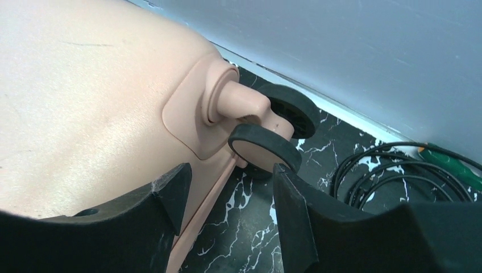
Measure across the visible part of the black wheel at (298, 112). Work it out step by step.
Real span ≈ 4.5 cm
Endpoints: (277, 84), (314, 134)
Apparent span = √((314 − 277)² + (134 − 84)²) = 62 px
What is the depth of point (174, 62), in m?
0.15
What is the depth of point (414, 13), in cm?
23.7
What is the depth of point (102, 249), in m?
0.06
